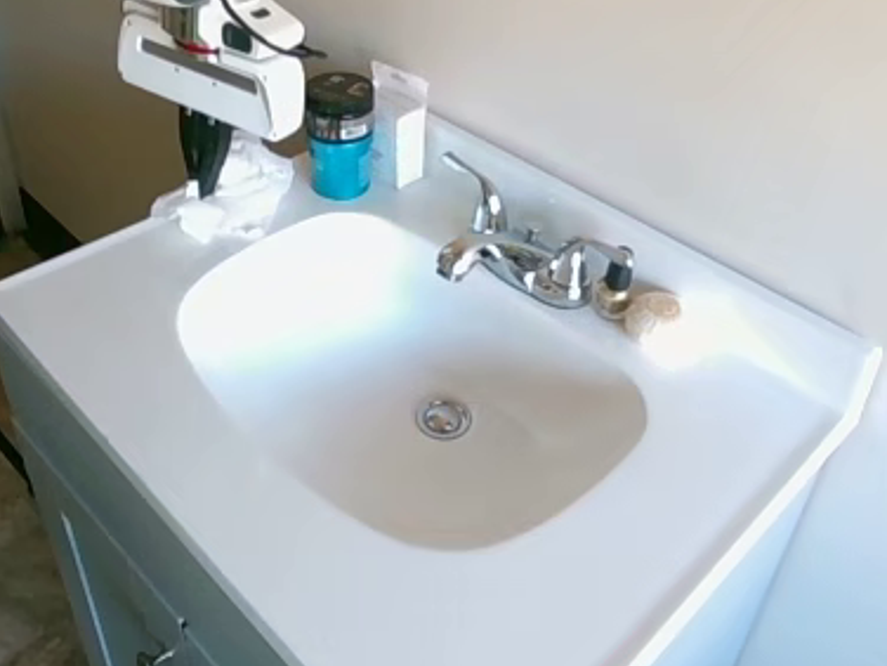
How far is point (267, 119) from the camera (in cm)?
83.2
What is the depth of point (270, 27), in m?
0.806
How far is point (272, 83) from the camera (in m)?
0.808
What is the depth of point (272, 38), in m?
0.798
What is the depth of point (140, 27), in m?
0.871
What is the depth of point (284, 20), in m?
0.825
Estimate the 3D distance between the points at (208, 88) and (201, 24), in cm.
7.3
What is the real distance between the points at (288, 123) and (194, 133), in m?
0.115
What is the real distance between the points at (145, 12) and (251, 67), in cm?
13.7
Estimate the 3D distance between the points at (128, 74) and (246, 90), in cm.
14.8
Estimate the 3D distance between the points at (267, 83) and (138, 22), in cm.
15.9
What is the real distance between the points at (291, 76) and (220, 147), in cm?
12.5
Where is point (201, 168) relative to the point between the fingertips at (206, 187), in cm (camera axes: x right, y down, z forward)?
0.1, -1.8, -2.4
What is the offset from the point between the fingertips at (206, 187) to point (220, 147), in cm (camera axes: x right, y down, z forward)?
2.1, -3.8, -3.4
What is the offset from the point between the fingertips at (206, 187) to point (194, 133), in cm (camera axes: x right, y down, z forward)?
-0.3, -5.1, -3.8
